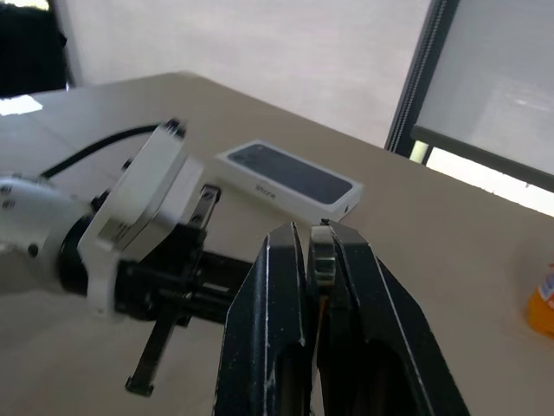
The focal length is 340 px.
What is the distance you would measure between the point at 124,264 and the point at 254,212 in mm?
245

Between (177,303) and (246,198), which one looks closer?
(177,303)

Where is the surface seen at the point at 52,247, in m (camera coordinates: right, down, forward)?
(-0.122, 0.023, 0.184)

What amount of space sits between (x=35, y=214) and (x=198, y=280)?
9.7 centimetres

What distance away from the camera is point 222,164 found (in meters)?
0.45

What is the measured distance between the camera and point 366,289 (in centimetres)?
6.7

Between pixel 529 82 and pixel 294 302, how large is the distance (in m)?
0.73

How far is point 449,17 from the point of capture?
62.9 centimetres

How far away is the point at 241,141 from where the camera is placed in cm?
56.7

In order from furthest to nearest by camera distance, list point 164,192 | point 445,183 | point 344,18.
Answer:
1. point 344,18
2. point 445,183
3. point 164,192

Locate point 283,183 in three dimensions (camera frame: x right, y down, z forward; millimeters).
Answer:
(12, -28, 419)

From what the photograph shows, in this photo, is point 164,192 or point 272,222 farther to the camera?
point 272,222

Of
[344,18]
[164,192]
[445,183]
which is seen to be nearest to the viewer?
[164,192]

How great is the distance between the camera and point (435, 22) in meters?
0.65

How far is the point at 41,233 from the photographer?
0.18 metres

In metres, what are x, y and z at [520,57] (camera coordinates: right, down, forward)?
(0.429, -0.258, 0.584)

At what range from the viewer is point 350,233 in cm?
8.5

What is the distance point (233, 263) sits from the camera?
204 millimetres

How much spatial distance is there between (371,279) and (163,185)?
0.12m

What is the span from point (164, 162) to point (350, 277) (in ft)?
0.38

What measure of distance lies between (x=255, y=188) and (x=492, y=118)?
1.678 feet

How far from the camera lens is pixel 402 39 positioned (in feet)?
2.31

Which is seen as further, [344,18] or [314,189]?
[344,18]
